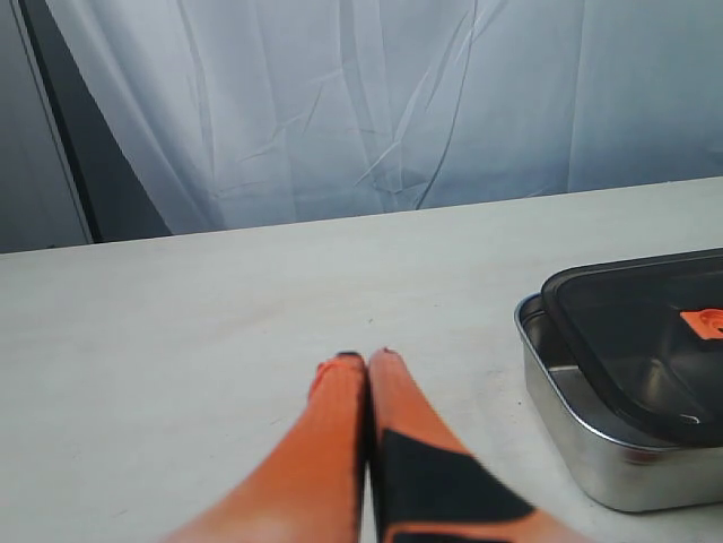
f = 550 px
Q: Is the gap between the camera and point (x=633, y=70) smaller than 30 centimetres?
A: No
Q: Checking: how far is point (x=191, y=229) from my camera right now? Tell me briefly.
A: The estimated depth of point (x=191, y=229) from the camera is 82.6 centimetres.
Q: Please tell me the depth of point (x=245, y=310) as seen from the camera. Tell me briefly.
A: The distance from the camera to point (x=245, y=310) is 53.5 centimetres.
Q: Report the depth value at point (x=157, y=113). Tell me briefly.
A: Point (x=157, y=113) has a depth from the camera of 73.5 centimetres.
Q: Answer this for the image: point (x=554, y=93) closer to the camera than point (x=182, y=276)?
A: No
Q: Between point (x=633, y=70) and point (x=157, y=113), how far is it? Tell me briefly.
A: Measured point to point, point (x=157, y=113) and point (x=633, y=70) are 63.9 centimetres apart.
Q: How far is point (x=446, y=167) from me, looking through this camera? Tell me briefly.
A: Point (x=446, y=167) has a depth from the camera of 79.5 centimetres.
